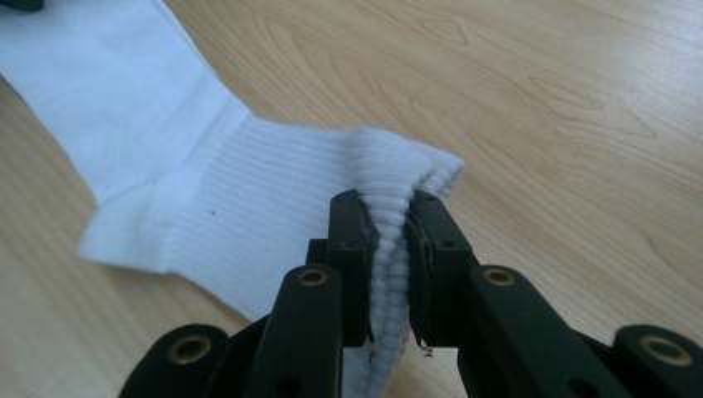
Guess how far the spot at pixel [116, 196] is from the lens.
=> 0.169m.
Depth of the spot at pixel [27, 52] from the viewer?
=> 0.197m.
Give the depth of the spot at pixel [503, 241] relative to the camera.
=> 0.151m.
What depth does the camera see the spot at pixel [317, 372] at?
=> 0.049m.
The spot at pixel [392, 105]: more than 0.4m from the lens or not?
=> No.
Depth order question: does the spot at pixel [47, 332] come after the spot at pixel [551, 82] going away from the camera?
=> No.
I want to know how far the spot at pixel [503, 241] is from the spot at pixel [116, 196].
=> 0.176m.
